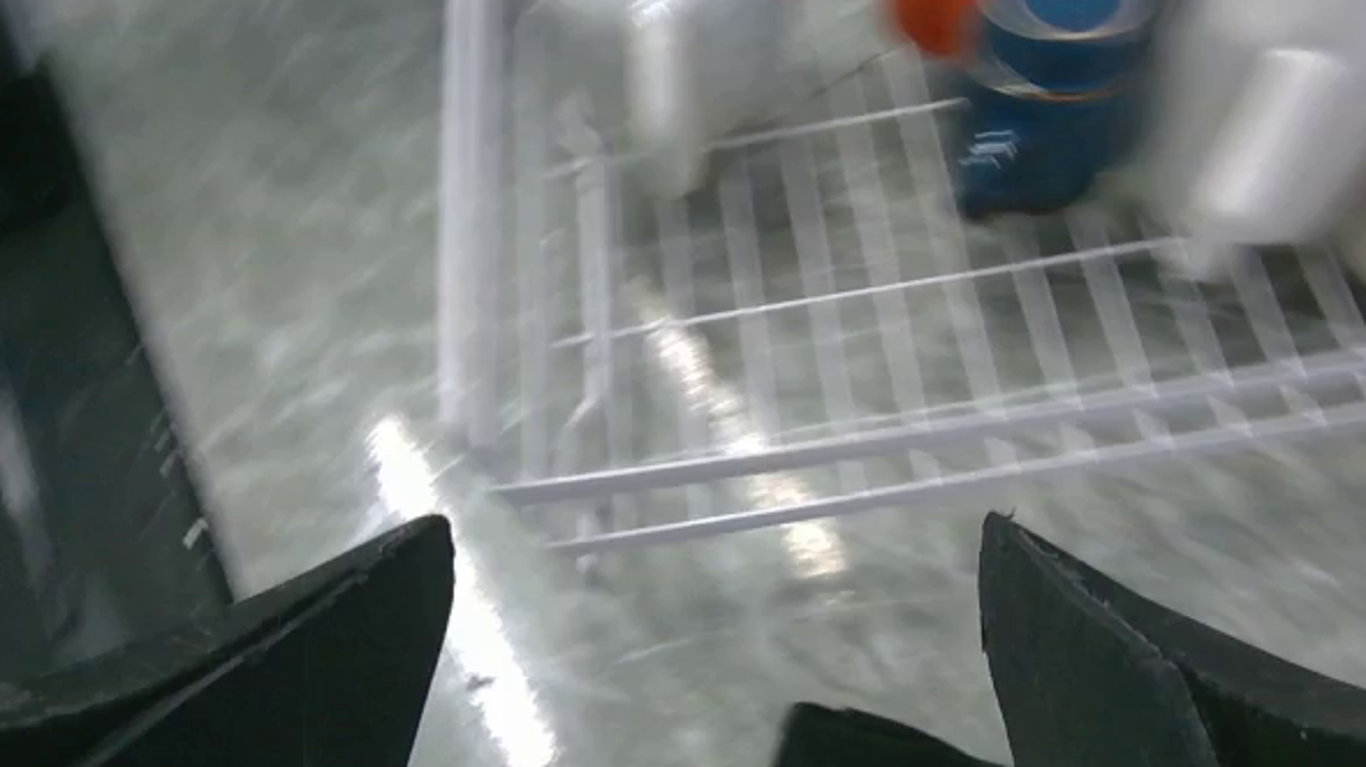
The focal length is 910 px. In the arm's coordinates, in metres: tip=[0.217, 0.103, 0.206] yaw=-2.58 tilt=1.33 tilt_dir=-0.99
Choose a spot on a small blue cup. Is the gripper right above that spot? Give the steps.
Small blue cup: at (1073, 1)
Where the gripper would land: (784, 718)
Offset right in the picture ≈ 0.103 m
Offset up in the picture ≈ 0.197 m
Picture right, in the arm's axes = (cos(yaw), sin(yaw)) = (cos(-2.58), sin(-2.58)) = (-0.846, -0.533)
Picture up, in the arm's axes = (-sin(yaw), cos(yaw)) = (0.533, -0.846)
Move = offset right · picture right + offset up · picture up = 0.103 · (-0.846, -0.533) + 0.197 · (0.533, -0.846) = (0.018, -0.222) m
New position = tip + move = (0.217, 0.103) + (0.018, -0.222) = (0.235, -0.119) m
Distance to move = √(0.018² + (-0.222)²) = 0.223 m
Lined up (within 0.02 m)? 0.223 ≥ 0.02, so no
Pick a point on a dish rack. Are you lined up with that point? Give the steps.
Dish rack: at (795, 344)
Where the gripper would land: (784, 718)
Offset right in the picture ≈ 0.007 m
Offset up in the picture ≈ 0.153 m
Picture right, in the arm's axes = (cos(yaw), sin(yaw)) = (cos(-2.58), sin(-2.58)) = (-0.846, -0.533)
Picture up, in the arm's axes = (-sin(yaw), cos(yaw)) = (0.533, -0.846)
Move = offset right · picture right + offset up · picture up = 0.007 · (-0.846, -0.533) + 0.153 · (0.533, -0.846) = (0.076, -0.133) m
New position = tip + move = (0.217, 0.103) + (0.076, -0.133) = (0.293, -0.030) m
Distance to move = √(0.076² + (-0.133)²) = 0.153 m
Lined up (within 0.02 m)? 0.153 ≥ 0.02, so no
